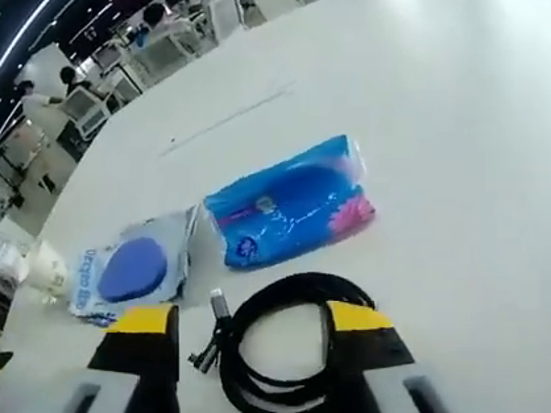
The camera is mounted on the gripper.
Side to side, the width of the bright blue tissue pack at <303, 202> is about 0.07m.
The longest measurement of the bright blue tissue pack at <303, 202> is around 0.12m.
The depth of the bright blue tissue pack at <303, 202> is 0.22m.
